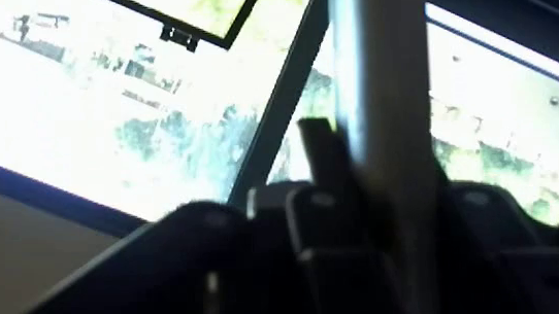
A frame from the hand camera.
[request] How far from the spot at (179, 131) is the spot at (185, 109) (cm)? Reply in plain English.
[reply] Measured in 3D, the distance from the spot at (185, 109) to the spot at (179, 131) is 2 cm.
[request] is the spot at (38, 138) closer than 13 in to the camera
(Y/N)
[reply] N.
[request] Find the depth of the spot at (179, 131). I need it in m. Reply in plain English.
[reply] The spot at (179, 131) sits 0.63 m from the camera.
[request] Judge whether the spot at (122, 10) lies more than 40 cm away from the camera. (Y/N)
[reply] Y.
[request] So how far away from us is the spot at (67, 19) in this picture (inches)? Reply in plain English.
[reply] Relative to the camera, the spot at (67, 19) sits at a depth of 23 in.
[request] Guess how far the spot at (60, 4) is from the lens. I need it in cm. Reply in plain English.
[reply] Measured from the camera, the spot at (60, 4) is 59 cm away.
